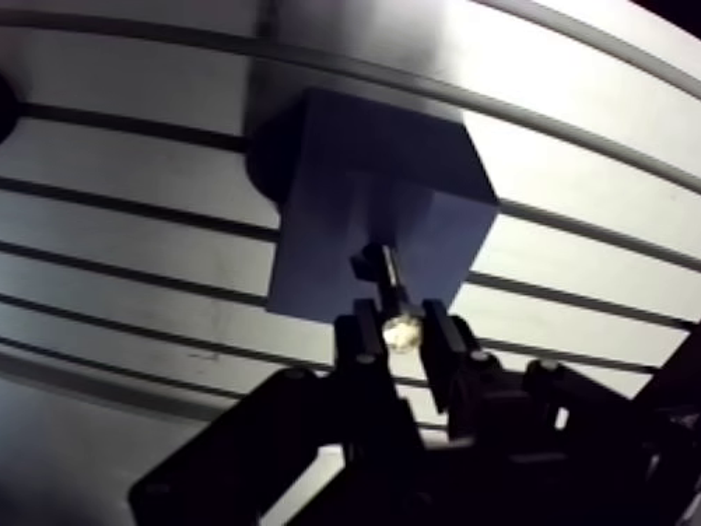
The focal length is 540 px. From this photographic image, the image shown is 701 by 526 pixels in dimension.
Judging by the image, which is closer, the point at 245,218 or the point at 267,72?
the point at 267,72

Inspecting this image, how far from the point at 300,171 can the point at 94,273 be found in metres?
0.188

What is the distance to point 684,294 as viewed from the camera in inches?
12.37

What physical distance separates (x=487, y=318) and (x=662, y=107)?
6.47 inches

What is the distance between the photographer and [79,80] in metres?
0.223

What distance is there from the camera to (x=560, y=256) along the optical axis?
0.966ft

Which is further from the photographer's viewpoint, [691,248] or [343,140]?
[691,248]

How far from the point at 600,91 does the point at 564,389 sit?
16.8cm

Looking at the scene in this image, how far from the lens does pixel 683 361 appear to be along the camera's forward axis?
73.96 inches

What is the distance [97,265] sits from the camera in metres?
0.302

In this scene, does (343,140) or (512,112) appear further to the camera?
(512,112)

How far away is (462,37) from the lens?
0.215m

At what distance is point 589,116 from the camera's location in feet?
0.781

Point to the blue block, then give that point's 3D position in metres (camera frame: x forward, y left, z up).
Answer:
[378,210], at (0.190, -0.010, 0.019)

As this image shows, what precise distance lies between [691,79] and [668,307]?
161 mm

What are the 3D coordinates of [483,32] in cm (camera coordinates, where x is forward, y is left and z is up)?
(21.4, -5.9, 10.0)

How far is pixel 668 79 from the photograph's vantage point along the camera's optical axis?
0.229 meters

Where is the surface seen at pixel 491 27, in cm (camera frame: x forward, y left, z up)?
(21.2, -6.3, 10.2)
